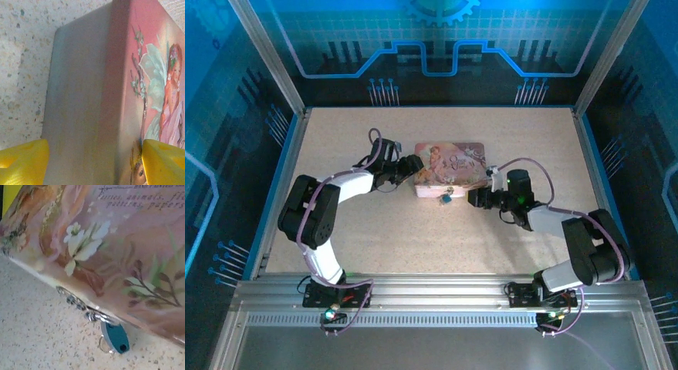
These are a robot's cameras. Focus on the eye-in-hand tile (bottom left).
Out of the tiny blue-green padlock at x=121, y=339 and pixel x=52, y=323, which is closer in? The tiny blue-green padlock at x=121, y=339 is nearer the lens.
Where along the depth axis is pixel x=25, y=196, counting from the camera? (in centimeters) Estimated at 22 cm.
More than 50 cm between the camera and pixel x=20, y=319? No.
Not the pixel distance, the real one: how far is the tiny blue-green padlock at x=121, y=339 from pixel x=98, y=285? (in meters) I'd say 0.08 m.
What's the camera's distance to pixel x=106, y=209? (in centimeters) The depth is 14 cm.
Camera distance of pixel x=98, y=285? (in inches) The camera is 5 in from pixel x=98, y=285.
